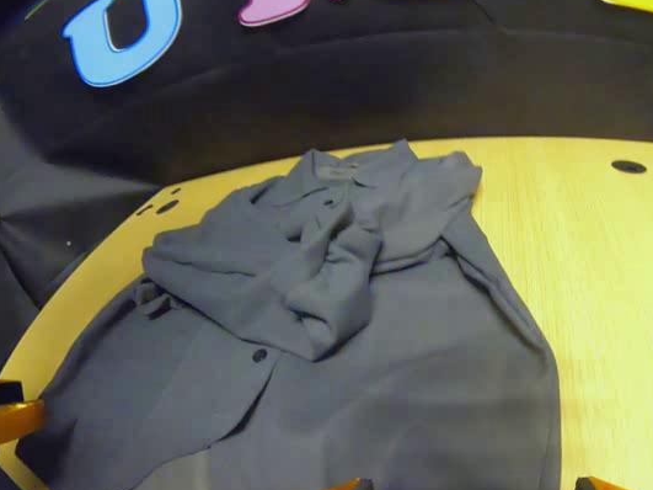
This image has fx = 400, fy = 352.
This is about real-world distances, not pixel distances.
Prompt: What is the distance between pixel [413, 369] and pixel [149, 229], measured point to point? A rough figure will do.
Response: 646 mm

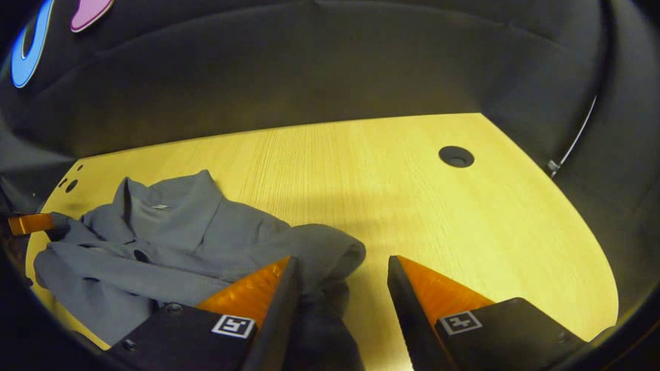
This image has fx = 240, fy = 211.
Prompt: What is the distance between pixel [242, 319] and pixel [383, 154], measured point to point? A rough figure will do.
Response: 297 mm

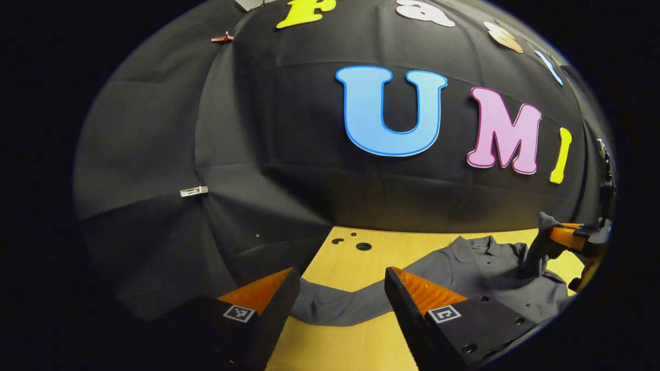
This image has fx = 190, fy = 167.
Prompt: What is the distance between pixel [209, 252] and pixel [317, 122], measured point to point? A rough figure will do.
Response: 624 mm

